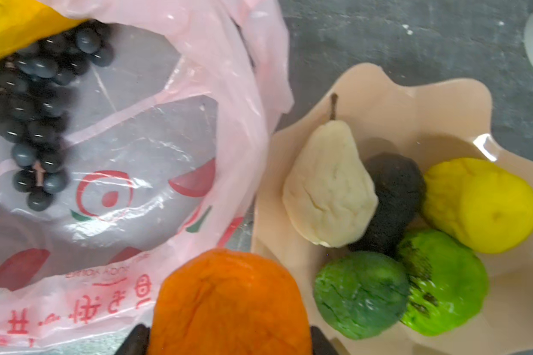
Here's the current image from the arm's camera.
Moving forward 3.4 cm along where it's aimed, does the hand stay short of the green avocado at pixel [361, 294]? Reply YES or NO.
Answer: YES
Moving forward 30 cm along where it's aimed, does the hand stay short of the pink plastic bag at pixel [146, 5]? Reply YES or NO.
Answer: NO
Moving forward 20 cm along where it's aimed, does the hand stay short of the yellow banana? Reply YES or NO.
Answer: NO
Moving forward 20 cm along where it's aimed, does the hand stay short of the lime-green fruit at pixel [446, 281]? Reply YES or NO.
Answer: NO
Moving forward 8 cm along where it's aimed, does the hand stay short of the dark avocado at pixel [397, 192]? Reply YES or NO.
Answer: YES
Moving forward 20 cm along where it's aimed, does the hand stay short of the lemon? Reply YES or NO.
Answer: NO
Check: the peach plate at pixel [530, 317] lies to the left of the end effector? Reply YES or NO.
Answer: NO
